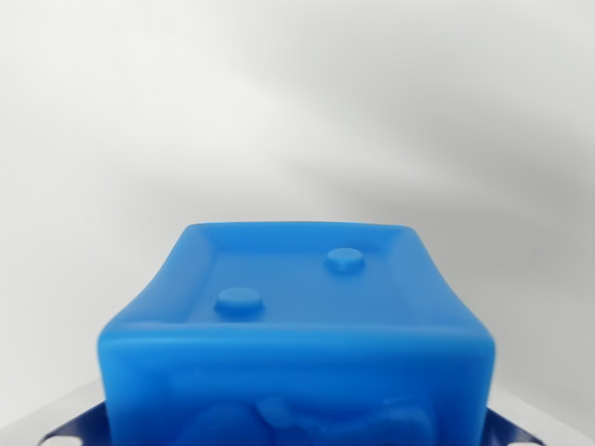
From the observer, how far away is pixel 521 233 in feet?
0.707

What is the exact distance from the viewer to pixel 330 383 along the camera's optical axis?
71mm

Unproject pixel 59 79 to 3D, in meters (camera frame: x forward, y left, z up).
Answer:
(0.199, 0.103, 0.061)

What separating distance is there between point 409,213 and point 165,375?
16.1cm

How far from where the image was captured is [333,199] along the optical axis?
212 millimetres

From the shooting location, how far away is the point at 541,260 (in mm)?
219

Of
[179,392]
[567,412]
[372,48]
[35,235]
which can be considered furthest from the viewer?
[567,412]

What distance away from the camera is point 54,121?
20.4 centimetres

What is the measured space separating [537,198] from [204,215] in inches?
5.89

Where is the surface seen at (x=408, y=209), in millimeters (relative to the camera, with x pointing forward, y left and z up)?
(213, -47, 7)

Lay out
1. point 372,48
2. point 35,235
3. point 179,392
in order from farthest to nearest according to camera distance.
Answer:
1. point 35,235
2. point 372,48
3. point 179,392

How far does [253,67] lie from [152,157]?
0.193 feet

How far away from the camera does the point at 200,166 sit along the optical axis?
0.685 feet

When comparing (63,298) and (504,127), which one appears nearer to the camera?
(504,127)

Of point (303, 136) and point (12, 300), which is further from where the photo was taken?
point (12, 300)

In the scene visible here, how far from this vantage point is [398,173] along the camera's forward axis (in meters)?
0.209

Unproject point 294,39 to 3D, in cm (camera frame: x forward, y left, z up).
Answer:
(19.4, 0.4, 7.6)

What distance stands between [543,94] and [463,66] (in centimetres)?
3.6

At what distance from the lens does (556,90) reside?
0.199 metres

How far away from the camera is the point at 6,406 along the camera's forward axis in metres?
0.243

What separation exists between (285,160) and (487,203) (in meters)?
0.092

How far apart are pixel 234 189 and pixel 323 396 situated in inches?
5.89

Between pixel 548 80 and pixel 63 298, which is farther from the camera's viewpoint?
pixel 63 298
